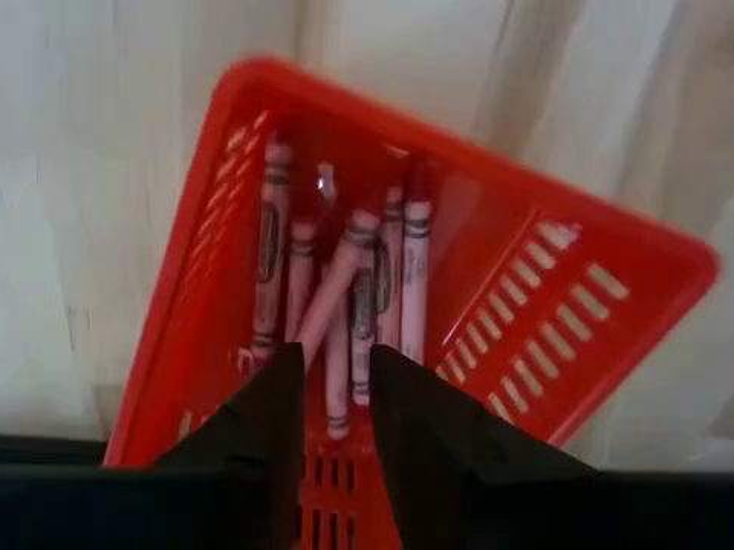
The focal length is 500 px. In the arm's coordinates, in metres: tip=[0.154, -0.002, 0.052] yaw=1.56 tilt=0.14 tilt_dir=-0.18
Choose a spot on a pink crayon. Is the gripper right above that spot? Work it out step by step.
Pink crayon: pixel (274, 222)
Spot straight below the gripper: (330, 264)
Error right in the picture ~ -0.017 m
Error up in the picture ~ 0.014 m
Picture right, in the arm's axes = (cos(yaw), sin(yaw)) = (cos(1.56), sin(1.56)) = (0.011, 1.000)
Picture up, in the arm's axes = (-sin(yaw), cos(yaw)) = (-1.000, 0.011)
Move = error right * picture right + error up * picture up = -0.017 * (0.011, 1.000) + 0.014 * (-1.000, 0.011) = (-0.014, -0.017) m
Target = tip + move = (0.154, -0.002) + (-0.014, -0.017) = (0.140, -0.019) m
Length of the move = sqrt((-0.014)**2 + (-0.017)**2) = 0.022 m
Lined up (within 0.02 m)? 0.022 >= 0.02, so no
